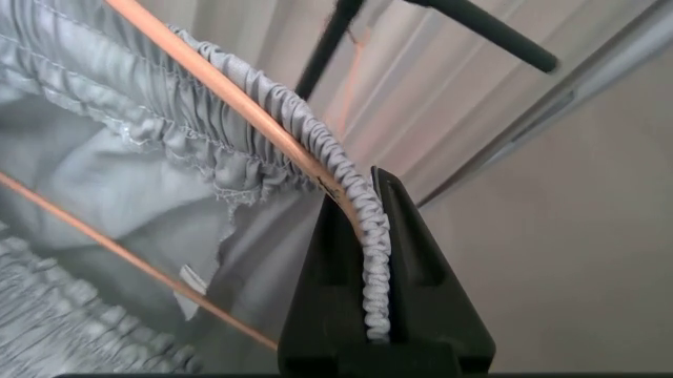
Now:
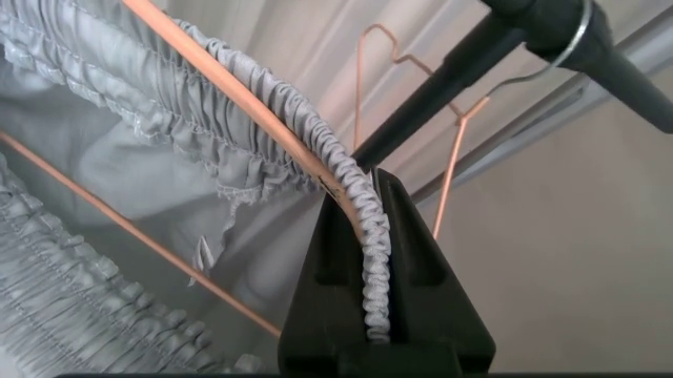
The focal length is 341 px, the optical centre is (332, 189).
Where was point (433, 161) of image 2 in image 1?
[439, 168]
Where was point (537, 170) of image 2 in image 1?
[532, 168]
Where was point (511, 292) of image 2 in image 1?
[511, 286]
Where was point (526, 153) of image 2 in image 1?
[521, 153]
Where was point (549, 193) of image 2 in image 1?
[543, 188]
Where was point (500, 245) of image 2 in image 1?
[499, 241]
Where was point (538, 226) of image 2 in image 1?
[534, 220]
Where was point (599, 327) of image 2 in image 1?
[595, 313]
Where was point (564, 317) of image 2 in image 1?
[561, 307]
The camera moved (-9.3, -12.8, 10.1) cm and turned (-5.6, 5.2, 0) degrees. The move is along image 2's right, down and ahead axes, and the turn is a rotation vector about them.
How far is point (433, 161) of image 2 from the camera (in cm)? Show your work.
Match in image 1: (439, 168)
Lens distortion: small
Without the rotation = (439, 168) rotated by (5.6, -5.2, 0) degrees = (407, 135)
Shift in x = 407 - 433 = -26 px
Pixels from centre = 407 - 332 = 75 px
Depth = (focal length · move right - pixels from centre · move ahead) / shift = (341 · (-9.3) - 75 · 10.1) / (-26) = (-3171.3 - 757.5) / (-26) = -3928.8 / (-26) = 151.1 cm
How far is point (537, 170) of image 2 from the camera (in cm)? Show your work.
Match in image 1: (532, 168)
Lens distortion: small
Without the rotation = (532, 168) rotated by (5.6, -5.2, 0) degrees = (494, 136)
Shift in x = 494 - 537 = -43 px
Pixels from centre = 494 - 332 = 162 px
Depth = (focal length · move right - pixels from centre · move ahead) / shift = (341 · (-9.3) - 162 · 10.1) / (-43) = (-3171.3 - 1636.2) / (-43) = -4807.5 / (-43) = 111.8 cm
